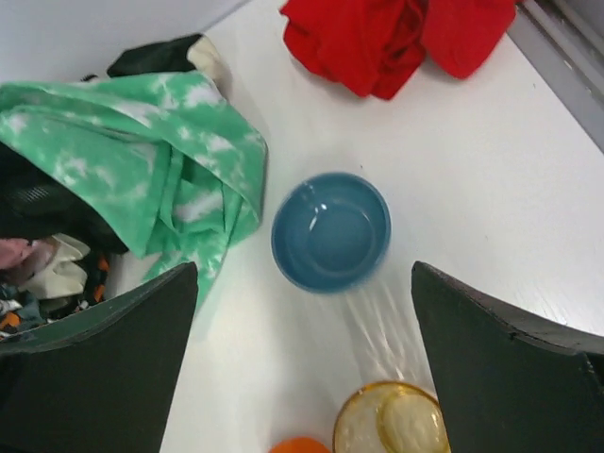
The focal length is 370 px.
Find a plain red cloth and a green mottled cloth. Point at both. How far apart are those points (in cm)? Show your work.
Plain red cloth: pixel (361, 44), depth ≈ 37.8 cm
Green mottled cloth: pixel (152, 148), depth ≈ 38.4 cm
Difference in the image plane ≈ 24.5 cm
Depth difference = 38.4 - 37.8 = 0.6 cm
Total distance = √(difference in the image plane² + depth difference²) = √(24.5² + 0.6²) = 24.5 cm
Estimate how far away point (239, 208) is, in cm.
42.5
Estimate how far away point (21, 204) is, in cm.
35.8
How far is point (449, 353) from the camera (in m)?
0.116
